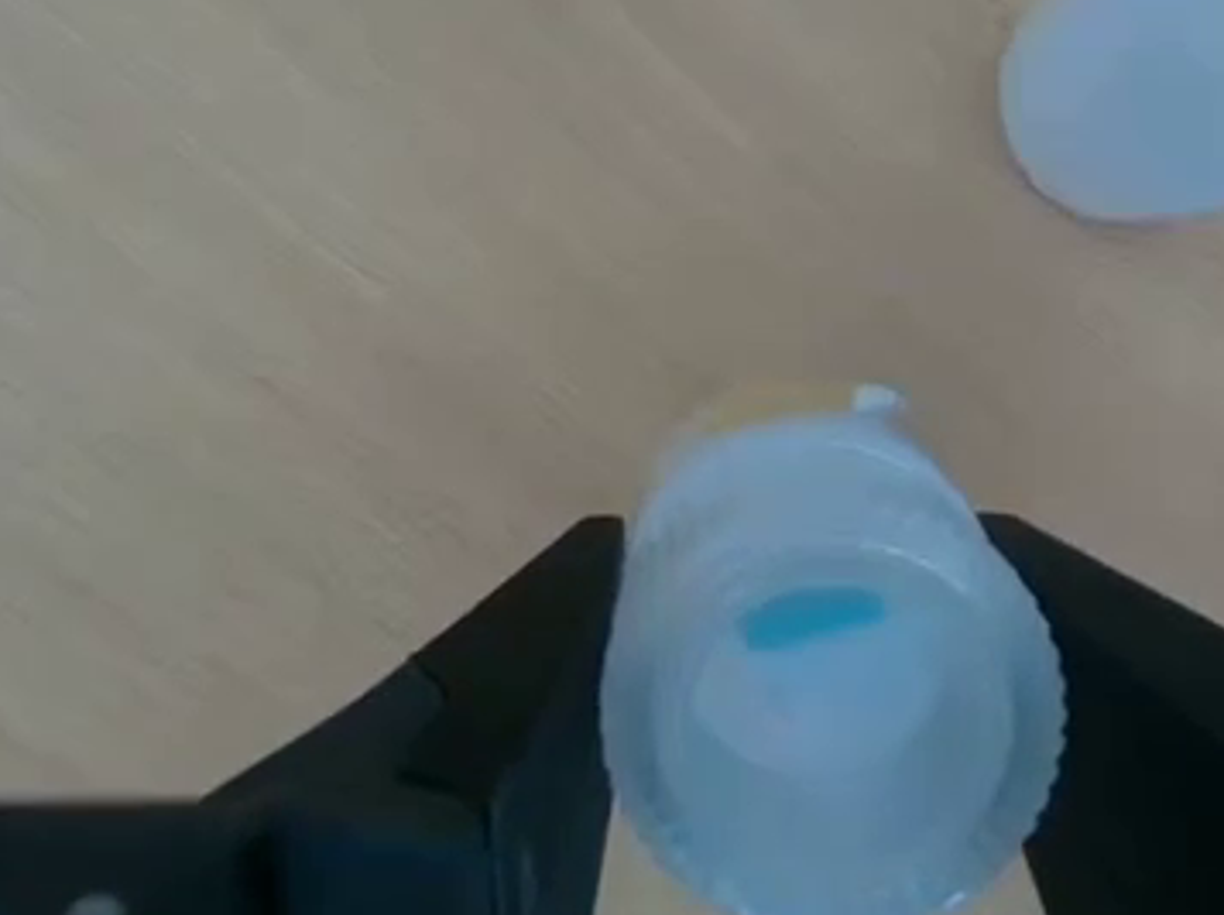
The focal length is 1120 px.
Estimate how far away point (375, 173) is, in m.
0.138
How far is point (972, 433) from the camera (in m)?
0.147
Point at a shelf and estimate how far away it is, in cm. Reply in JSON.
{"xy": [111, 221], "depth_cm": 13.5}
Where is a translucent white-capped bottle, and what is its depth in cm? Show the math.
Position in the image: (817, 707)
Opposite edges: (621, 809), (998, 553)
Size in pixels = √((998 − 621)² + (809 − 553)²) = 456 px
Physical size ≈ 3.3 cm
Depth = focal length × physical size / size in pixels = 1120 × 3.3 / 456 = 8.1 cm
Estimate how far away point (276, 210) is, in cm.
13.7
